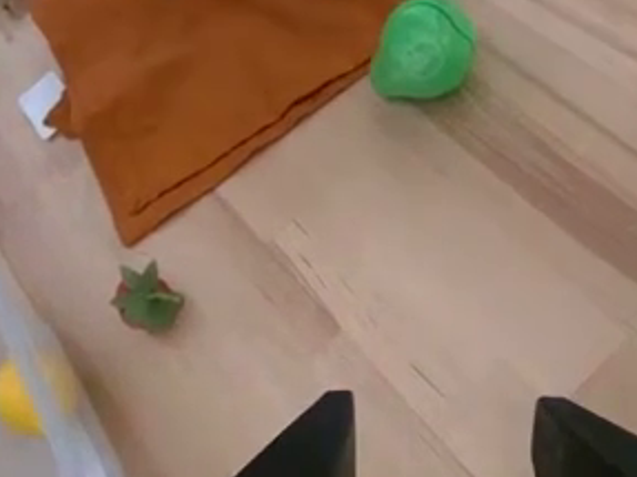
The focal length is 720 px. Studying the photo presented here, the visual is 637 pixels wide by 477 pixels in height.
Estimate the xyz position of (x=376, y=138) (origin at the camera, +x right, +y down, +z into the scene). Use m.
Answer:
(0.033, -0.055, 0.409)

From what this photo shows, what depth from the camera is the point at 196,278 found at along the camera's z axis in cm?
42.3

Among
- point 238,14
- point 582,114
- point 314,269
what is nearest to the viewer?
point 582,114

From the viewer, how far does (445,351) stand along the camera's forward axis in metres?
0.342

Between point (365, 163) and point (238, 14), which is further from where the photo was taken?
point (238, 14)

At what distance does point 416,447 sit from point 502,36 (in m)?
0.227

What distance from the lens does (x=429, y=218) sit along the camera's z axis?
14.73 inches

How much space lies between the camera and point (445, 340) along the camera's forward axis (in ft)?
1.128

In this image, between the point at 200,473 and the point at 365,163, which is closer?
the point at 200,473

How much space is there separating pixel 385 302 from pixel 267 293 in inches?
2.75

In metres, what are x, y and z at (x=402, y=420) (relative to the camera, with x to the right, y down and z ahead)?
(0.041, 0.087, 0.337)

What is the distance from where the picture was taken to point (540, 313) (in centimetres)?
32.9

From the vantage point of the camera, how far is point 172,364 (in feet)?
1.331

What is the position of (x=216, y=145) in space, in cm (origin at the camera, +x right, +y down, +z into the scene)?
(-6.1, -5.6, 45.2)

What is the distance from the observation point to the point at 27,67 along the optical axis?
0.573 m

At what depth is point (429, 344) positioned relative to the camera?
346mm

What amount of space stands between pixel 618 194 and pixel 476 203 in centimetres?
6.9

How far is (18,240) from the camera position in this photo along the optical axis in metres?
0.500

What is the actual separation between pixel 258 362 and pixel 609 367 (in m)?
0.177

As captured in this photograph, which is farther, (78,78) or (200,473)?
(78,78)

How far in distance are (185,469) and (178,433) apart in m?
0.020

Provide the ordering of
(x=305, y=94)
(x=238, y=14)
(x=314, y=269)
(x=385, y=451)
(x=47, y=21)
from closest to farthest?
(x=385, y=451) < (x=314, y=269) < (x=305, y=94) < (x=238, y=14) < (x=47, y=21)

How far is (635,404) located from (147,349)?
0.264 meters
